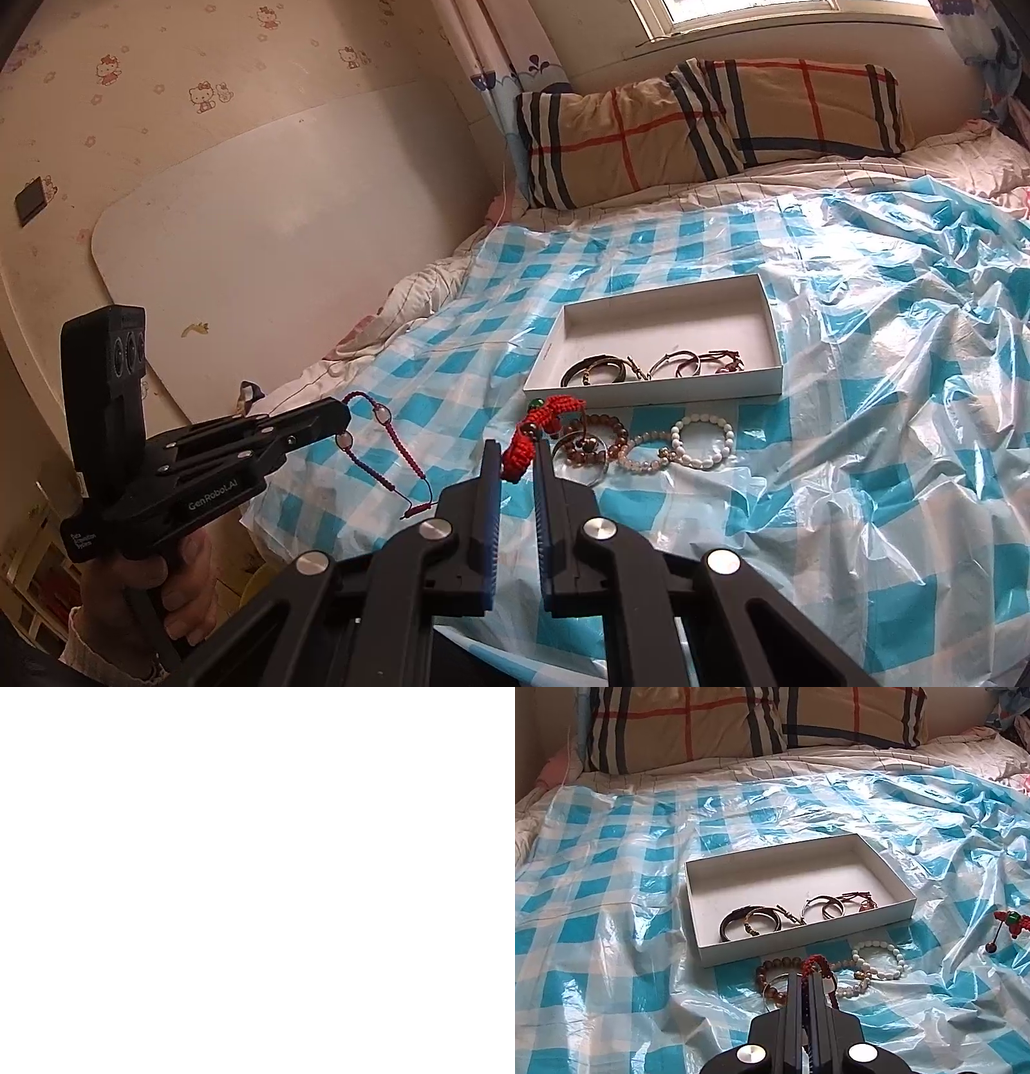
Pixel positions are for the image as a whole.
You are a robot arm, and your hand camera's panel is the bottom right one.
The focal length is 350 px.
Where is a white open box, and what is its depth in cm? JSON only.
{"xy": [709, 931], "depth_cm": 44.7}
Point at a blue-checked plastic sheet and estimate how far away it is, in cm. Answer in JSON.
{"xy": [574, 981], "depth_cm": 34.2}
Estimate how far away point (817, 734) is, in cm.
107.8
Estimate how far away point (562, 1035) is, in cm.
27.5
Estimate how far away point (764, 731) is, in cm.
101.8
